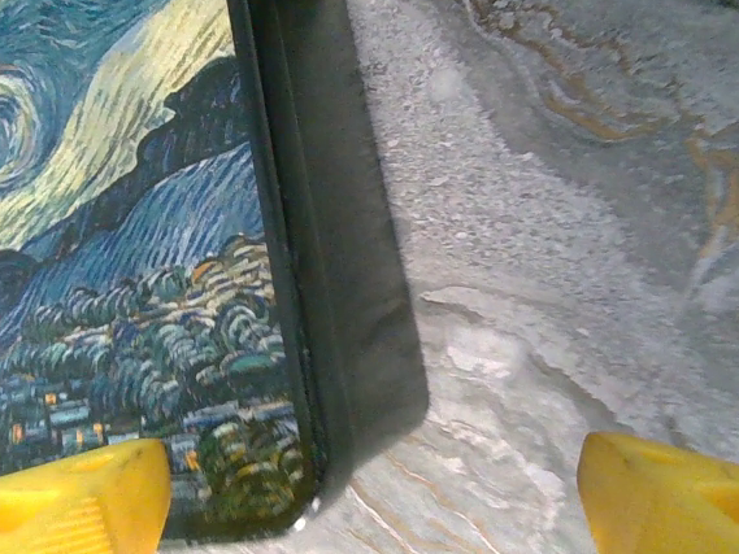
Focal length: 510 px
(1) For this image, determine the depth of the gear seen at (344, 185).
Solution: not in this picture
(2) I'm trying to figure out if the box seen at (109, 244) or pixel (375, 180) is closer to the camera. Which?
Solution: the box seen at (109, 244)
